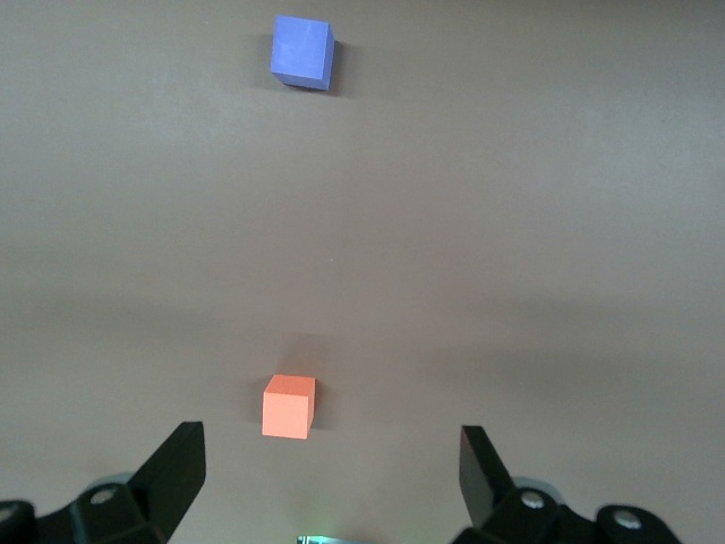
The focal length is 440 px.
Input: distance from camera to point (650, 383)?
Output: 61.4cm
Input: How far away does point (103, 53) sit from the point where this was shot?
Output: 54.6cm
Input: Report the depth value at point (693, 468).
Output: 63.9cm
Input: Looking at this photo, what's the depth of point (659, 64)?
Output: 52.7cm
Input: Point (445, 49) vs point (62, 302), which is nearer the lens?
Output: point (445, 49)
